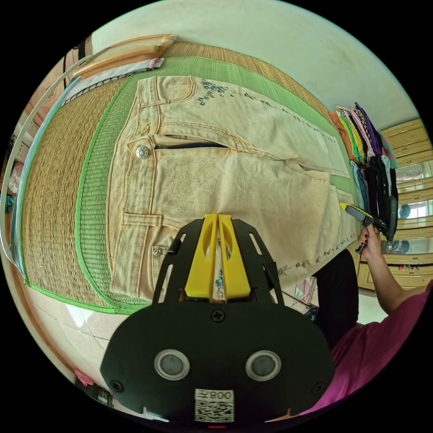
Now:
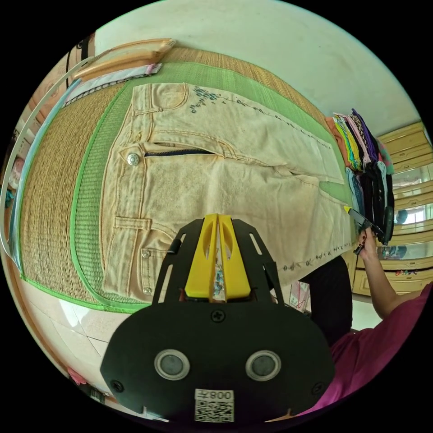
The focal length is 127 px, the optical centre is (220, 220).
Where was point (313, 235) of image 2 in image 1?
[322, 231]
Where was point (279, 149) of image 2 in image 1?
[289, 143]
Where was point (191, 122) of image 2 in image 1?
[200, 114]
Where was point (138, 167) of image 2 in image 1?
[147, 160]
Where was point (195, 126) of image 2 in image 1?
[205, 119]
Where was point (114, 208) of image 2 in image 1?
[122, 203]
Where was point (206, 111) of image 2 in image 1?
[215, 104]
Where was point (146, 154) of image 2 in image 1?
[156, 147]
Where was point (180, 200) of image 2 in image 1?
[193, 195]
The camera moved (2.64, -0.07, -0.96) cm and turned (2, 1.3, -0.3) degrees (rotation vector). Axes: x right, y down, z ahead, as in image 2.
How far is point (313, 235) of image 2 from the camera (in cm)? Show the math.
In image 1: (322, 231)
Lens distortion: too large to triangulate
Depth ≈ 44.0 cm
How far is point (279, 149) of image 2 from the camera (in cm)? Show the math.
In image 1: (289, 143)
Lens distortion: too large to triangulate
Depth ≈ 40.0 cm
